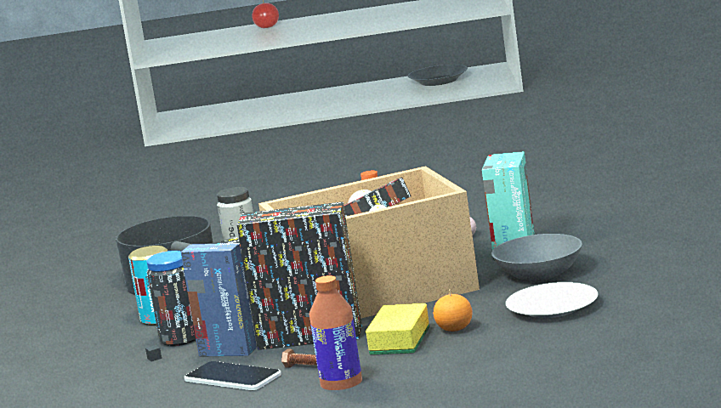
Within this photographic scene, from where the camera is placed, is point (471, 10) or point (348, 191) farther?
point (471, 10)

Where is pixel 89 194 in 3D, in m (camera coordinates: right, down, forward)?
(-0.579, -0.021, 4.209)

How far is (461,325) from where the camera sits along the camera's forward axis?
10.009ft

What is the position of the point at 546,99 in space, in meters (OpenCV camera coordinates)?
(0.420, -0.237, 4.445)

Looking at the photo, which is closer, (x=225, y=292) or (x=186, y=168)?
(x=225, y=292)

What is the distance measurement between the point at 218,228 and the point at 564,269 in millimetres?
847

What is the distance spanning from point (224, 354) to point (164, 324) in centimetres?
13.0

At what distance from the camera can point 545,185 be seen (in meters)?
3.777

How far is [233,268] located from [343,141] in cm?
131.0

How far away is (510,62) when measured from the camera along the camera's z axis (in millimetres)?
4714

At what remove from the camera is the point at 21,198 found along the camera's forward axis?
167.61 inches

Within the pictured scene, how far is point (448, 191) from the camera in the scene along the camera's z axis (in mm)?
3252

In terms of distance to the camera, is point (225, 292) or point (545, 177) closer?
point (225, 292)

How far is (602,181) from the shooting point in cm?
375.0

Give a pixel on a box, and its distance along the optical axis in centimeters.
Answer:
(218,299), 308.3 centimeters

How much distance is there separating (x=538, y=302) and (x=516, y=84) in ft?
4.998

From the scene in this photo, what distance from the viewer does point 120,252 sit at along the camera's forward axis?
137.14 inches

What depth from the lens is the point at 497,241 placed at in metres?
3.370

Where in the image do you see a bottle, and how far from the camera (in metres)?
(334, 337), 2.879 metres
